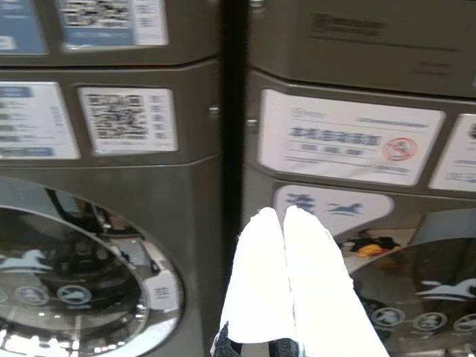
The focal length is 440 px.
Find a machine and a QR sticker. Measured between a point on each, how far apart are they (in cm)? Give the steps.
Machine: at (474, 149), depth ≈ 49.5 cm
QR sticker: at (127, 112), depth ≈ 50.6 cm
Gap in the image plane ≈ 40.0 cm
Depth gap = 50.6 − 49.5 = 1.1 cm
Distance = √(gap in the image plane² + depth gap²) = √(40.0² + 1.1²) = 40.0 cm
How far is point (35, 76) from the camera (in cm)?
46.5
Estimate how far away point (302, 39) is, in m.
0.42
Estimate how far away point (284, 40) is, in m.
0.43
